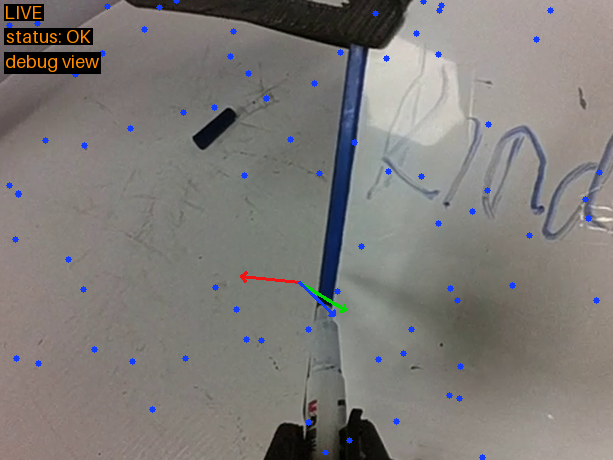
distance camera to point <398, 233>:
14.2 centimeters
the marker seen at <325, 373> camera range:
10.9 centimeters
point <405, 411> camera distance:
16.8 centimeters
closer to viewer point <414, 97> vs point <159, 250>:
point <414, 97>
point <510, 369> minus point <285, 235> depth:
-14.2 centimeters
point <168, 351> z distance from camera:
24.9 centimeters
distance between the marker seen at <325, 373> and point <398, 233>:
5.5 centimeters
